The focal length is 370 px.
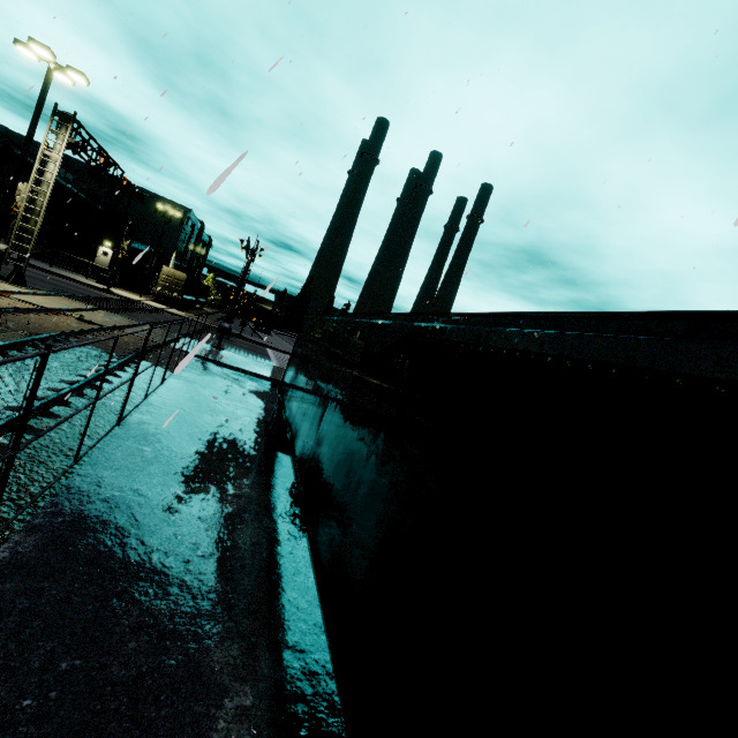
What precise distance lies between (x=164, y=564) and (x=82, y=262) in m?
51.2

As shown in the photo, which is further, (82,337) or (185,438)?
(82,337)

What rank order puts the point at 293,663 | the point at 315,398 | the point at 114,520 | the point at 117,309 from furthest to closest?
the point at 117,309 > the point at 315,398 > the point at 114,520 > the point at 293,663

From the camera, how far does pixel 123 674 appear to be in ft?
11.0

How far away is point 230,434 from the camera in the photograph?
10.4 meters

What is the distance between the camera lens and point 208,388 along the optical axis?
44.8 feet

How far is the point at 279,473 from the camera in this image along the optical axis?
8.98 m

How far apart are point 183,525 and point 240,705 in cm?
288

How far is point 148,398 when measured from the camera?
31.9 ft

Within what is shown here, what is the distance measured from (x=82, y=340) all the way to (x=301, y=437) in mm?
10600

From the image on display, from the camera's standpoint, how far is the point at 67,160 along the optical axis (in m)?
59.0

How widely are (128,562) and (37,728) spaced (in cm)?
183

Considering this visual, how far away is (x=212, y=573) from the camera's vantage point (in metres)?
4.96

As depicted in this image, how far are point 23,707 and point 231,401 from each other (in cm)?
1125

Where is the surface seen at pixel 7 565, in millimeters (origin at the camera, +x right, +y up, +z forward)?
(-3639, -1979, 3715)

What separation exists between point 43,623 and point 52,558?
74cm

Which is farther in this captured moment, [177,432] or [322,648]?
[177,432]

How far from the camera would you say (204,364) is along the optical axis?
676 inches

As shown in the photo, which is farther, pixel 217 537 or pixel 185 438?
pixel 185 438

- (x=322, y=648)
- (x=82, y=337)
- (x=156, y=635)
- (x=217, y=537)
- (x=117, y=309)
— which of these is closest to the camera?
(x=156, y=635)

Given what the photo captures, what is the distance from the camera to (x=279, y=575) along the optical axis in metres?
5.40

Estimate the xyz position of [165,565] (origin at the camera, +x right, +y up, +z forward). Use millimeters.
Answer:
(-2635, -2545, 4777)

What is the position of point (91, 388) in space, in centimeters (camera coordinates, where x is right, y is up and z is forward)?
(-639, -44, 851)
